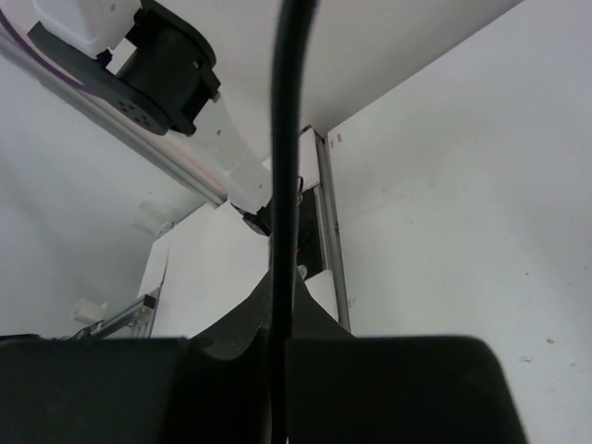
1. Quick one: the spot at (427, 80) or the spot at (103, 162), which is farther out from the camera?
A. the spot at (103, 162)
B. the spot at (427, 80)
A. the spot at (103, 162)
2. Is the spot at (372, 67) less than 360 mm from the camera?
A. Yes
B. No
B. No
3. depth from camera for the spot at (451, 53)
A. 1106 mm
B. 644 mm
B. 644 mm
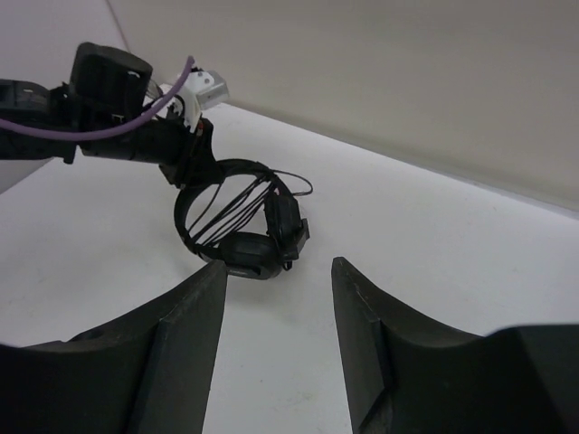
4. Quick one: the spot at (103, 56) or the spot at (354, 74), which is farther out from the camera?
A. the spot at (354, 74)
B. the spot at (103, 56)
A. the spot at (354, 74)
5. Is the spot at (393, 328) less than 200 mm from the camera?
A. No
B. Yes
B. Yes
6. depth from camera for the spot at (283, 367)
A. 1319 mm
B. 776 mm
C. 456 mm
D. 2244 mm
C. 456 mm
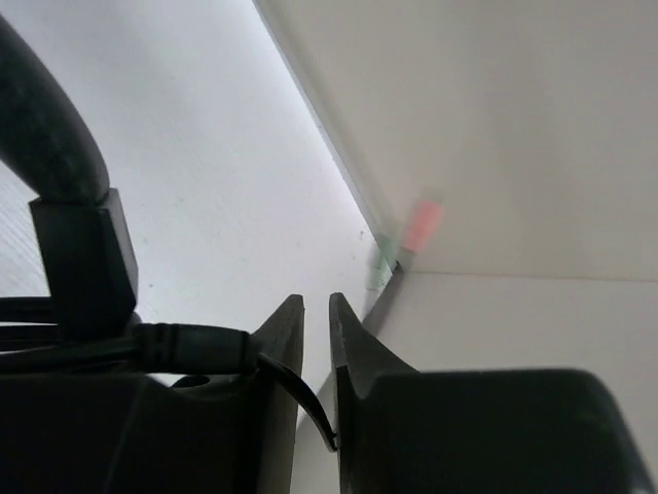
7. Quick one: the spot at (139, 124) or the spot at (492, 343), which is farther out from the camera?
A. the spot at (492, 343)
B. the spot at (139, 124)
A. the spot at (492, 343)
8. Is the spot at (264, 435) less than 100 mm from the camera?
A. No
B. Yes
B. Yes
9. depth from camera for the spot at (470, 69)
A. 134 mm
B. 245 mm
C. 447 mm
C. 447 mm
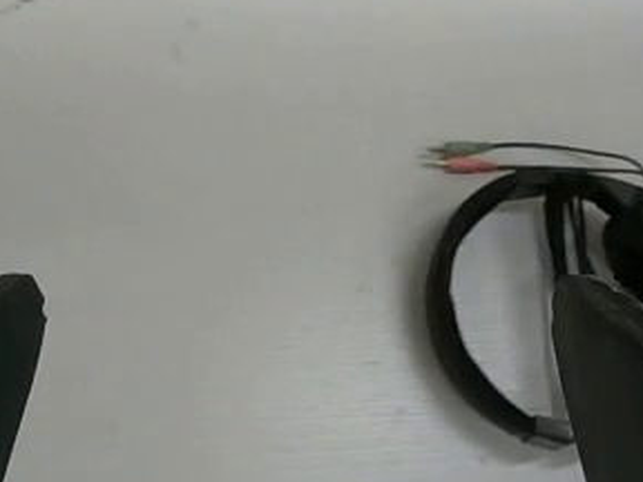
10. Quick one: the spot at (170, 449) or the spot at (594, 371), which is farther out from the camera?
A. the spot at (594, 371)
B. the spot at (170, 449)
B. the spot at (170, 449)
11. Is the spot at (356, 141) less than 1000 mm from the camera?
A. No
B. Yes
B. Yes
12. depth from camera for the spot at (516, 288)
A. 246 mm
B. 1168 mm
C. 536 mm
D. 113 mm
C. 536 mm
